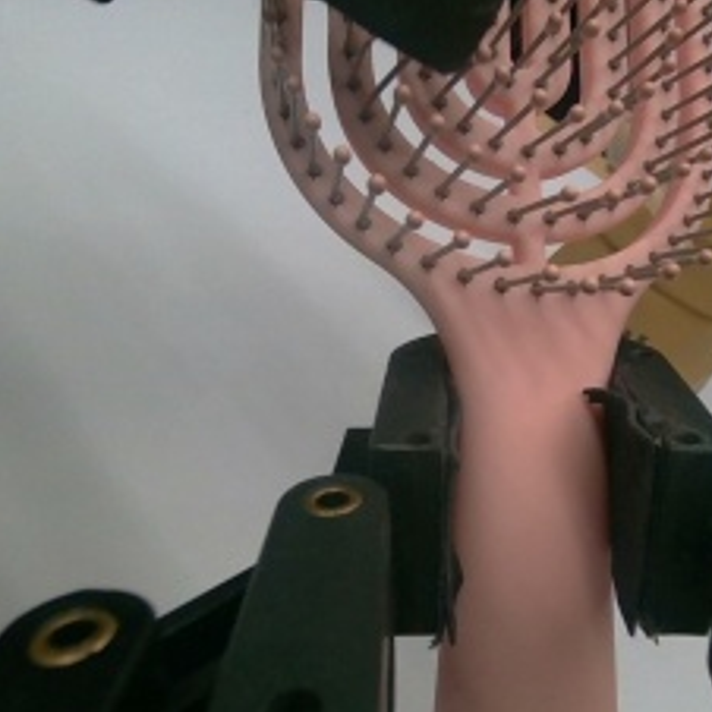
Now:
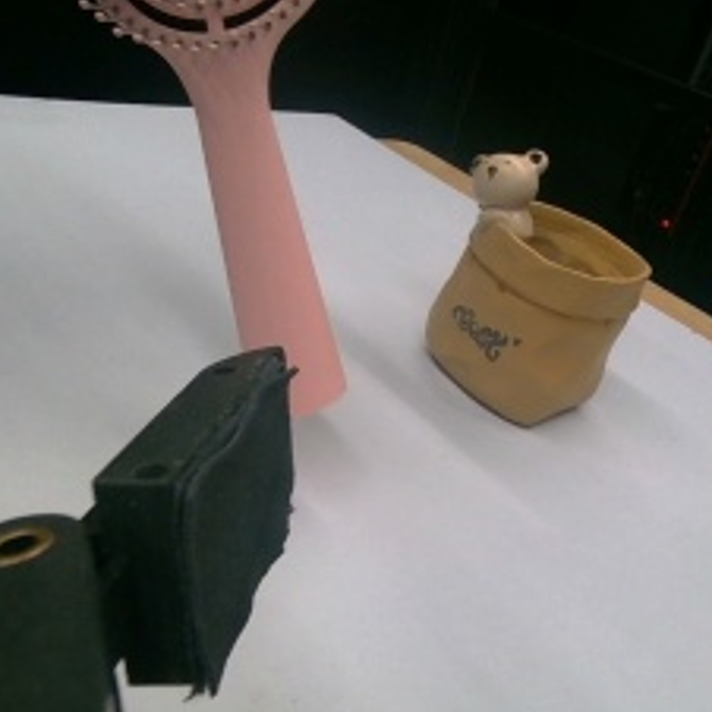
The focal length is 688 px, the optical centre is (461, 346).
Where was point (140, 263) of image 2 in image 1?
[188, 195]
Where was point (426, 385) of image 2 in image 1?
hidden
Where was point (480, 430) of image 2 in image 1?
hidden
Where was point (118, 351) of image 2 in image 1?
[178, 317]
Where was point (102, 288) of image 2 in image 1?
[149, 228]
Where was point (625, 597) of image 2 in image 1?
out of view
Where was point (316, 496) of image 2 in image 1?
hidden
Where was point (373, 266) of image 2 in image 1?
hidden
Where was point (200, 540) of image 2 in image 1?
on the gripper
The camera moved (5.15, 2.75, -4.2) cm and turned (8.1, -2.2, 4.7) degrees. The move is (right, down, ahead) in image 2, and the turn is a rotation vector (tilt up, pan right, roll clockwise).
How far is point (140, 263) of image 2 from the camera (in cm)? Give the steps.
In image 1: (188, 195)
Lens distortion: small
With the camera's turn undone = (188, 195) rotated by (-8.1, 2.2, -4.7) degrees = (216, 317)
Parallax in x = 216 − 140 = 76 px
Pixels from centre = 216 − 461 = -245 px
Depth = (focal length × move right − pixels from centre × move ahead) ÷ parallax = (688 × 5.15 − (-245) × (-4.2)) ÷ 76 = (3543.2 − 1029) ÷ 76 = 2514.2 ÷ 76 = 33.1 cm
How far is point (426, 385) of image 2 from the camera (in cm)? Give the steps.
In image 1: hidden, so can't triangulate
Estimated depth ≈ 30.9 cm
